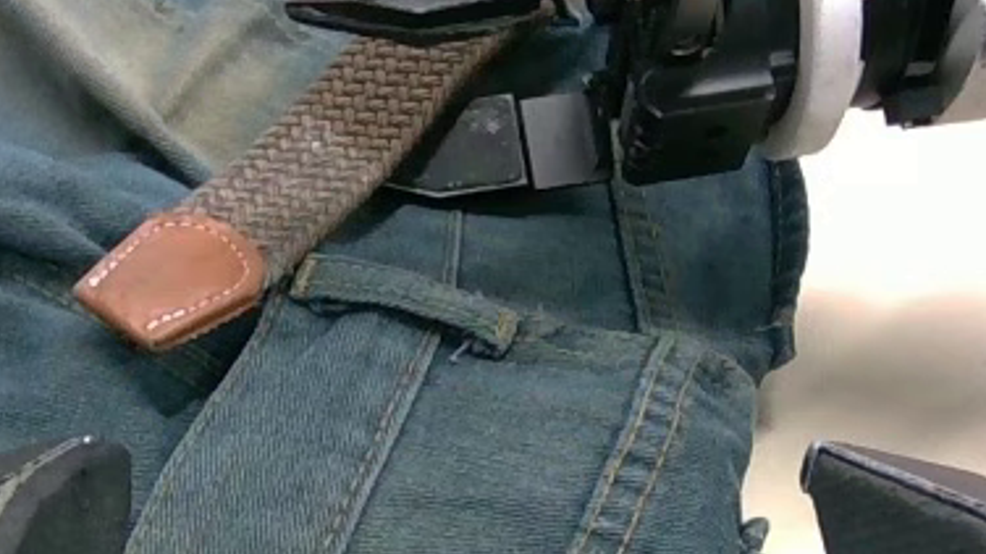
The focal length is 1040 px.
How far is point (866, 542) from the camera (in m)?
0.093
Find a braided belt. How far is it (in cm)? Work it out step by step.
Pixel: (339, 158)
Opposite edges: (269, 130), (346, 220)
Span in the image = √((346 - 269)² + (220 - 130)²) = 118 px
True span ≈ 3.1 cm
Depth = focal length × true span / span in the image = 1040 × 3.1 / 118 = 27.3 cm
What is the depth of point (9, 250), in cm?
25.5
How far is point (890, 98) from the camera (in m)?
0.253
